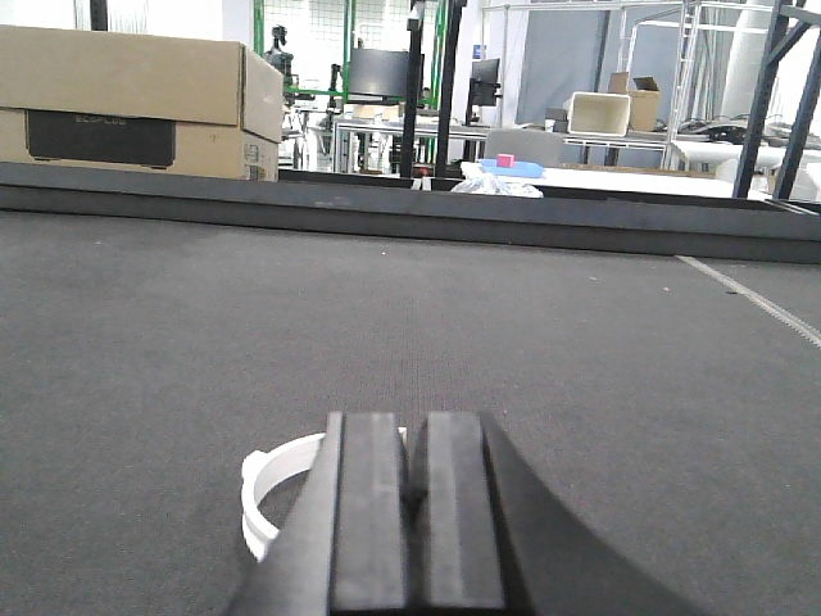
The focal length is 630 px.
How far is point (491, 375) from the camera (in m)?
0.559
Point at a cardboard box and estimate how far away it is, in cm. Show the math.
Position in the image: (90, 99)
Opposite edges: (134, 170), (144, 36)
Size in the image = √((144 − 134)² + (170 − 36)²) = 134 px
True size ≈ 21.3 cm
Distance from the camera = focal length × true size / size in the image = 630 × 21.3 / 134 = 100.1 cm
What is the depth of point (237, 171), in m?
1.064
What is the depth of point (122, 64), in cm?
102.3
